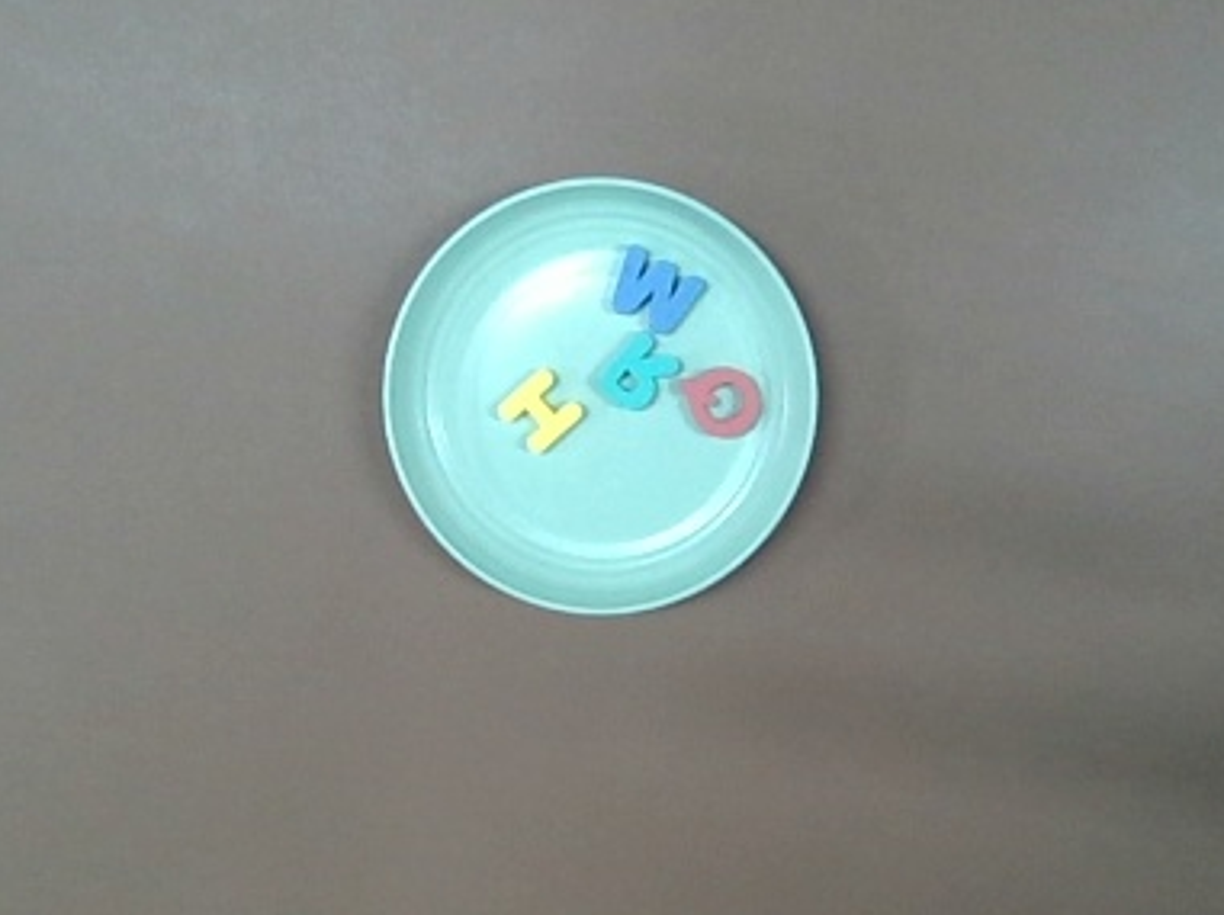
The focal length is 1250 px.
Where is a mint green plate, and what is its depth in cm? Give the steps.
Pixel: (666, 470)
Edge pixels: (387, 396), (817, 396)
Span in pixels = 817 − 387 = 430 px
True span ≈ 19.8 cm
Depth = focal length × true span / span in pixels = 1250 × 19.8 / 430 = 57.6 cm
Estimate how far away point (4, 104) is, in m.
0.58
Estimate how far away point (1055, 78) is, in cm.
55.3
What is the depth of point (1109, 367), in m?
0.58
